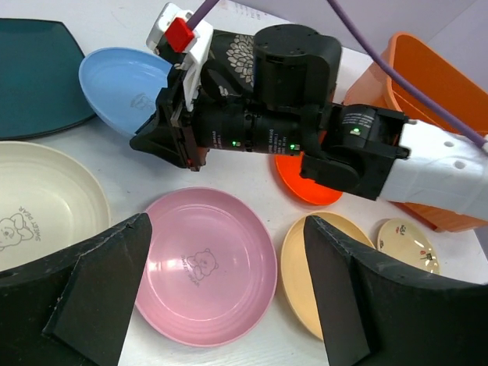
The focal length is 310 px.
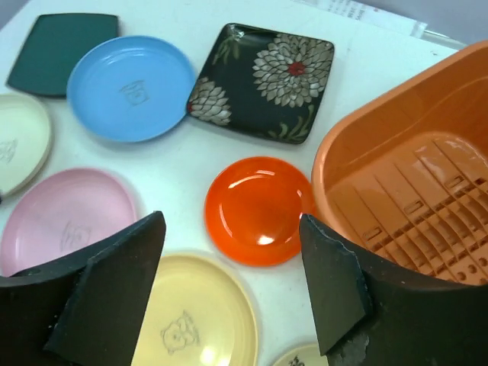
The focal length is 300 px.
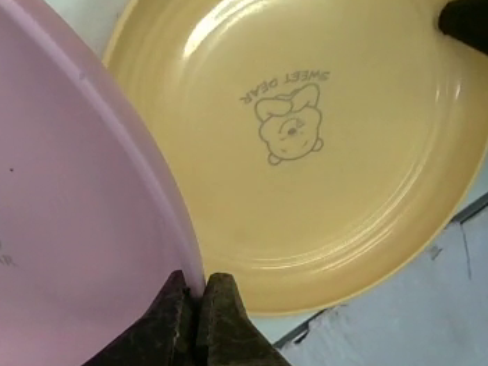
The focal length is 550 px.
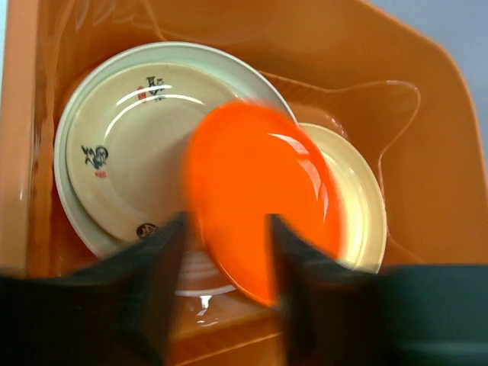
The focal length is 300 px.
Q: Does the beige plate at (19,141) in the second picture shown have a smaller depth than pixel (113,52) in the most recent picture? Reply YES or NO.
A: NO
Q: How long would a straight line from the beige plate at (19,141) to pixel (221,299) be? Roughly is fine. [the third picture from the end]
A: 43 cm
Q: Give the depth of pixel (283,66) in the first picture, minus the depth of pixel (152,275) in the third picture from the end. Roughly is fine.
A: 10 cm
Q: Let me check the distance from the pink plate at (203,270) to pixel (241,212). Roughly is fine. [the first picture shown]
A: 10 cm
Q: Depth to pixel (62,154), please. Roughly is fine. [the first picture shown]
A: 36 cm
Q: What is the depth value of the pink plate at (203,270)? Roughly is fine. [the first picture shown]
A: 40 cm
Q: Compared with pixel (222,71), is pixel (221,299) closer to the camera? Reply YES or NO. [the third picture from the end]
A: YES
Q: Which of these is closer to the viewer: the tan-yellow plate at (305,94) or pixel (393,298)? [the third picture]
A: the tan-yellow plate at (305,94)
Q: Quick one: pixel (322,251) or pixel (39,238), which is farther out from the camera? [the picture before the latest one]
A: pixel (322,251)
